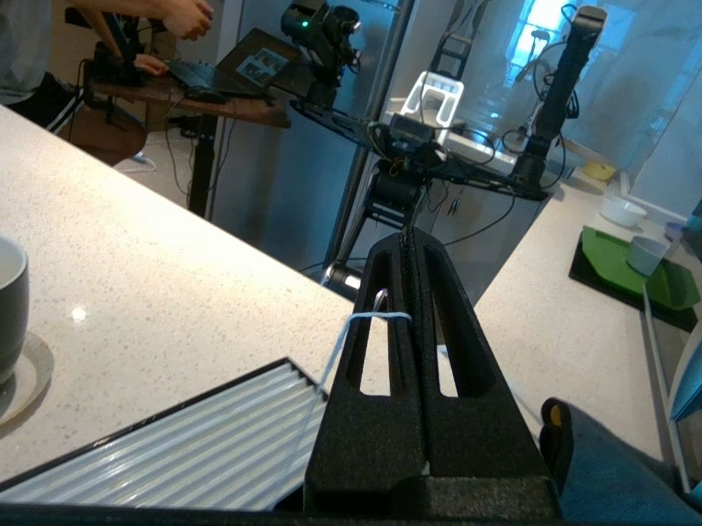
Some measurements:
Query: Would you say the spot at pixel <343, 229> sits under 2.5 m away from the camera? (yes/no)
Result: yes
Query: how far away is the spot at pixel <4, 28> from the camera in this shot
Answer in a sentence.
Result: The depth of the spot at pixel <4, 28> is 1.137 m.
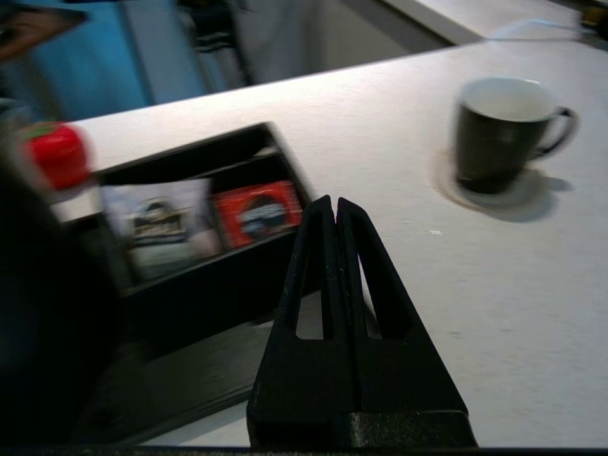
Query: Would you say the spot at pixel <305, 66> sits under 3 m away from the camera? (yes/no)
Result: yes
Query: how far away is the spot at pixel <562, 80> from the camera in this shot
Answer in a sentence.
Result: The depth of the spot at pixel <562, 80> is 0.632 m.
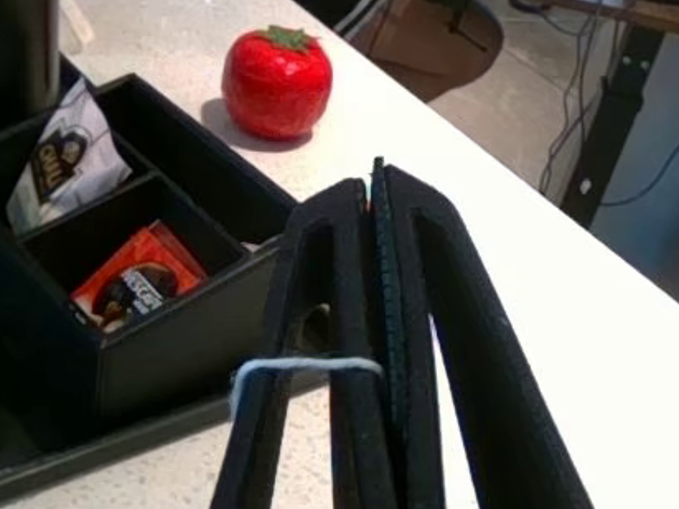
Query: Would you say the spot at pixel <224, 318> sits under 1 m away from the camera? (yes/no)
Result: yes
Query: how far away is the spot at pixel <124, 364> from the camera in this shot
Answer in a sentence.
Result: The depth of the spot at pixel <124, 364> is 0.457 m.
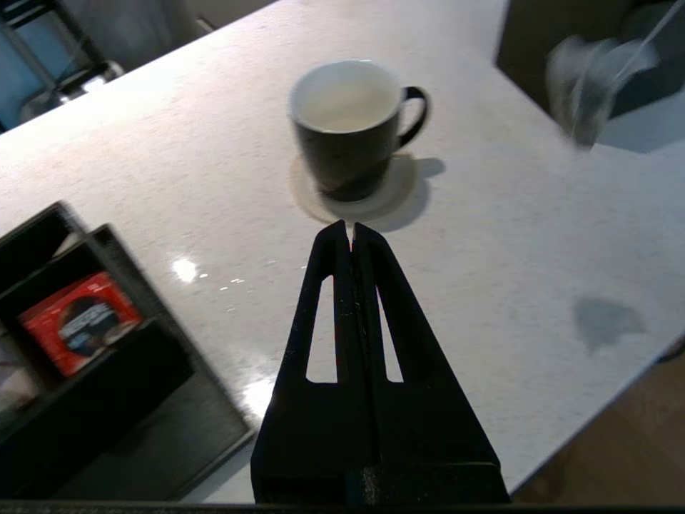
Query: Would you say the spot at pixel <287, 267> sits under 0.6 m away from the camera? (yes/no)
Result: yes
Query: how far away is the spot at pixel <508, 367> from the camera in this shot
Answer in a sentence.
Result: The depth of the spot at pixel <508, 367> is 0.352 m.
